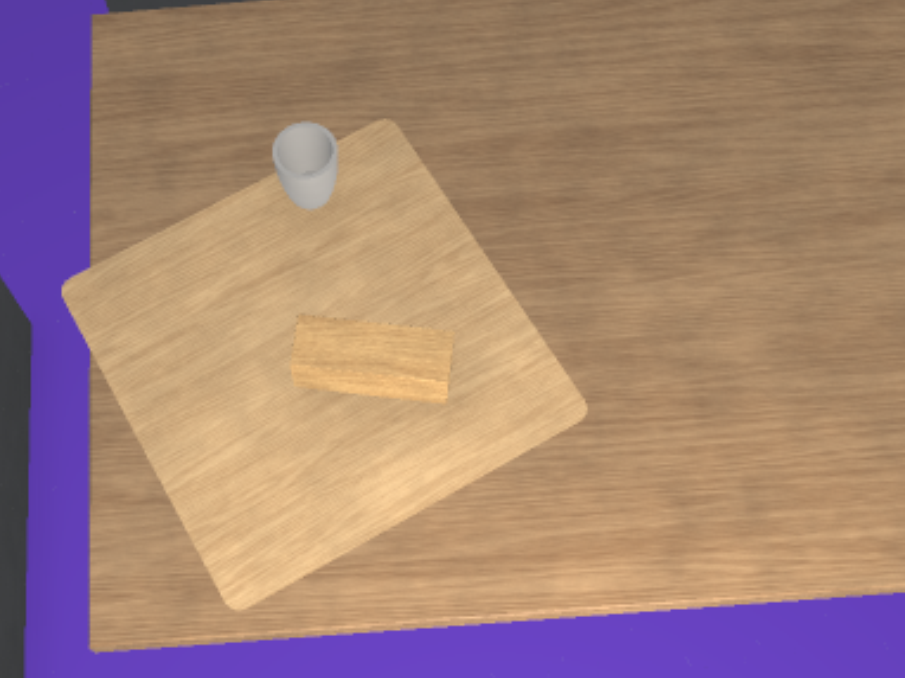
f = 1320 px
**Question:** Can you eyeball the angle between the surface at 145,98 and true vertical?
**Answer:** 90°

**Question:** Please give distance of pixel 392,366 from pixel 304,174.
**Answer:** 23.0 centimeters

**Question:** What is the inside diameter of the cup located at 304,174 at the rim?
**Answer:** 4.9 centimeters

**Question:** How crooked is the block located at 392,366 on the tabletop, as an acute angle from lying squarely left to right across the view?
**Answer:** 6°

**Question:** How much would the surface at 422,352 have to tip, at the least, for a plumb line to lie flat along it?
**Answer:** 90°

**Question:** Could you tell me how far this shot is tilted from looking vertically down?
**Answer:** 23°

